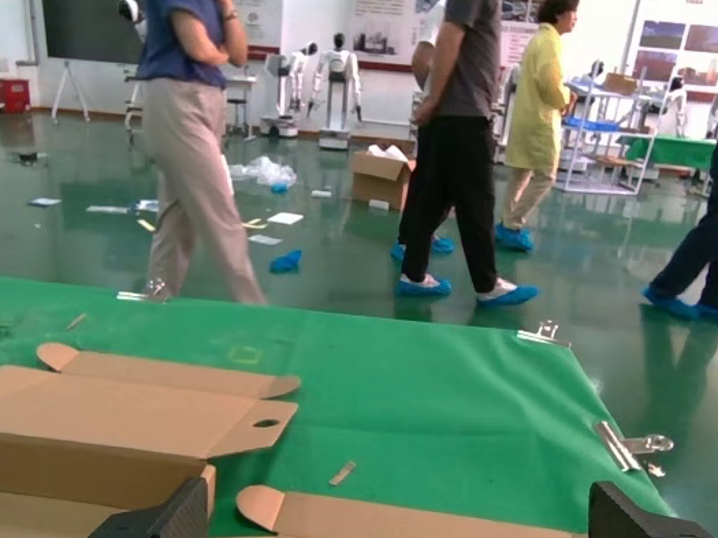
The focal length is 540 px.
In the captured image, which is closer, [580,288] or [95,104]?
[580,288]

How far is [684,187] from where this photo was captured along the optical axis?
601.0cm

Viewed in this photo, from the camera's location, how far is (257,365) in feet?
2.155

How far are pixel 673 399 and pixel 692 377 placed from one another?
0.822 ft

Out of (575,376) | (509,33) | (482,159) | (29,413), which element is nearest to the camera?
(29,413)

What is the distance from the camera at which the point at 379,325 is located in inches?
30.85

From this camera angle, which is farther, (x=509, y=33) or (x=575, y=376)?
(x=509, y=33)

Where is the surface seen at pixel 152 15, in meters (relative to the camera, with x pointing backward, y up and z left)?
(-1.710, 0.815, 0.663)

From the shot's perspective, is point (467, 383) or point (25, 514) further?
point (467, 383)

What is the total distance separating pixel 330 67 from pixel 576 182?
307.2 cm

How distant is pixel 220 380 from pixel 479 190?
1876 mm

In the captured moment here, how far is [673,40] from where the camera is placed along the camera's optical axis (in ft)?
18.128

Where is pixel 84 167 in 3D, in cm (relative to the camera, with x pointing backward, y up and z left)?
(-484.2, 92.1, 248.4)

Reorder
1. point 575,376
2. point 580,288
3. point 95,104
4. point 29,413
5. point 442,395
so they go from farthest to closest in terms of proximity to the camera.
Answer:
point 95,104 → point 580,288 → point 575,376 → point 442,395 → point 29,413

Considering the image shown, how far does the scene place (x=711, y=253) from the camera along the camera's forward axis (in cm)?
245.3

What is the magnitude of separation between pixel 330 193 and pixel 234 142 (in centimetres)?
210.7

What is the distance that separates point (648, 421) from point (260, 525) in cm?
190.8

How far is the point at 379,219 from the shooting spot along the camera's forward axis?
4.112 m

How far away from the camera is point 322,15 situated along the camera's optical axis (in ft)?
20.718

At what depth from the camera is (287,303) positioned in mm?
2621

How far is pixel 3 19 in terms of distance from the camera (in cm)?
618.6

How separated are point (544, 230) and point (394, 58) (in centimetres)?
339.1

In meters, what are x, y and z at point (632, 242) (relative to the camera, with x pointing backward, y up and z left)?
(-4.011, 0.201, -2.073)
